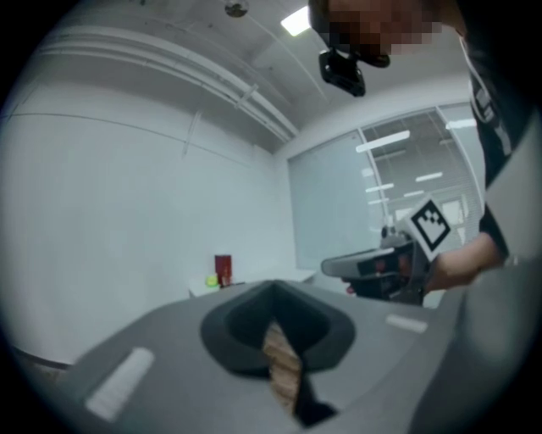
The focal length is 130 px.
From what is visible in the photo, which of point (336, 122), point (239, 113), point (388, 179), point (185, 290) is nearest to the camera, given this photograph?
point (185, 290)

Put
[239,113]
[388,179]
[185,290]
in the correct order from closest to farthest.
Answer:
[185,290] < [388,179] < [239,113]

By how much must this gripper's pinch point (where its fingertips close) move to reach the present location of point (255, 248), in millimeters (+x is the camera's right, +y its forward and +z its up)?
(-211, 1398, -327)

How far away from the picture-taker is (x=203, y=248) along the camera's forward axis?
1.07m

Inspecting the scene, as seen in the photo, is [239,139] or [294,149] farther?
[294,149]

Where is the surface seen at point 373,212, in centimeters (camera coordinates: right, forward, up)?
(100.8, 107.1, 5.0)

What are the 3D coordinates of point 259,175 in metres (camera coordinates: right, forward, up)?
(-0.180, 1.766, 0.593)

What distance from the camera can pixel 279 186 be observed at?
6.275 feet

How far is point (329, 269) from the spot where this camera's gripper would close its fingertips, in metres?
0.10

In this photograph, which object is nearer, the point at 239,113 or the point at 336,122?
the point at 336,122

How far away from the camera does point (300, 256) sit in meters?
1.56

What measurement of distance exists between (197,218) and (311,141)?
5.689 ft

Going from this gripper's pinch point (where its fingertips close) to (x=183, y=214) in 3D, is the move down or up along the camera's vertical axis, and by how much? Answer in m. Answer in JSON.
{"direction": "up", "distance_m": 0.075}

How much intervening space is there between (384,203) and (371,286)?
1.29 m

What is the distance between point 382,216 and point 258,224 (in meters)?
1.38

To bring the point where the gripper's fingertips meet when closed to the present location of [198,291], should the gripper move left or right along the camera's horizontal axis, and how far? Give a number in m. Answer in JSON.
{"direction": "left", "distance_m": 0.581}

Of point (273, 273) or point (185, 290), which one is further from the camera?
point (273, 273)

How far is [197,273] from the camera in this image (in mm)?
981

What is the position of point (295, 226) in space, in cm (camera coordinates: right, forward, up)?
(30.3, 166.3, -12.4)

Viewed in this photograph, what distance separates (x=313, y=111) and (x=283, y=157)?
91.9 centimetres

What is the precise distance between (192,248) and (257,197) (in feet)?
3.31

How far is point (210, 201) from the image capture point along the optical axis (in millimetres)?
1187

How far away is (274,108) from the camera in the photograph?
4.267ft

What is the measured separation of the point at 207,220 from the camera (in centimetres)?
113.5

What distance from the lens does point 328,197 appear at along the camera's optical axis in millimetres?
1416

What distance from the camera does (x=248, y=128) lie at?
1.79m

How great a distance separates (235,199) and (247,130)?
1.21m
